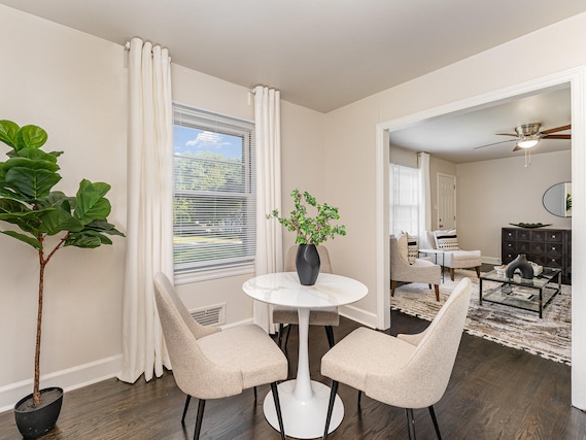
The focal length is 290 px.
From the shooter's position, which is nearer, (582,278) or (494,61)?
(582,278)

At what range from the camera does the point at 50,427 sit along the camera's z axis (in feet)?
5.21

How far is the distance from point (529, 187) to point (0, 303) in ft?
28.4

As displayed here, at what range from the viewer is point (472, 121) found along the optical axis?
13.4ft

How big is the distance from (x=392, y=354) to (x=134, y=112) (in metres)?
2.37

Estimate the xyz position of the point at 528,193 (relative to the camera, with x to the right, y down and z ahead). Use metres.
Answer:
(5.25, -0.60, 6.53)

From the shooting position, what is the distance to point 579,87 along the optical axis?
1864 mm

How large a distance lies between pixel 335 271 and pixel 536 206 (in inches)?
223

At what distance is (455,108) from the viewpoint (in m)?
2.45

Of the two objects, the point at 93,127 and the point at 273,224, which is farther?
the point at 273,224

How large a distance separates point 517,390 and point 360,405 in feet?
3.81

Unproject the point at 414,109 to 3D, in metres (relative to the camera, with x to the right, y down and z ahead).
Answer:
(1.15, -1.05, 2.75)

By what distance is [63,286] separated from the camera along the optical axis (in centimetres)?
194

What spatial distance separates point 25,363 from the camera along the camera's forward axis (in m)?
1.81

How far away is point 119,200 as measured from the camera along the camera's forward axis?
2.17 metres

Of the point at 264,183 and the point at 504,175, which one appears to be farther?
the point at 504,175

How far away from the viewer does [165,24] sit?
194 centimetres

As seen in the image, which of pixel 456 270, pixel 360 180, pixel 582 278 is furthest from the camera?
pixel 456 270

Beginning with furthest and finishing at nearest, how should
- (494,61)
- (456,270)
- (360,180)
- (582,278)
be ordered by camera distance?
(456,270) > (360,180) > (494,61) > (582,278)

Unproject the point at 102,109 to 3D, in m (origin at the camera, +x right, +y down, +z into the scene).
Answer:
(-1.43, -0.83, 2.10)

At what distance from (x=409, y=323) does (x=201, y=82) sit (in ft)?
11.0

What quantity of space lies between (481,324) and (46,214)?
4010 mm

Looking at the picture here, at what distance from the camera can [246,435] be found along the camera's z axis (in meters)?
1.59
